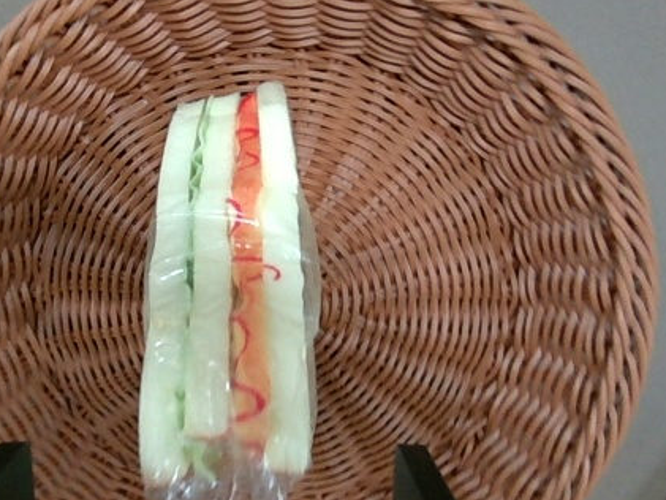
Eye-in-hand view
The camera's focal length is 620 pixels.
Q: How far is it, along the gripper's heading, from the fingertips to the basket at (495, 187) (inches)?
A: 4.6 in
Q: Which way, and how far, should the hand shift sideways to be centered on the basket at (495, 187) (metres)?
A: right: 0.114 m
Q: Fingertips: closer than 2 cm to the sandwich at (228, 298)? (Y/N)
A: N
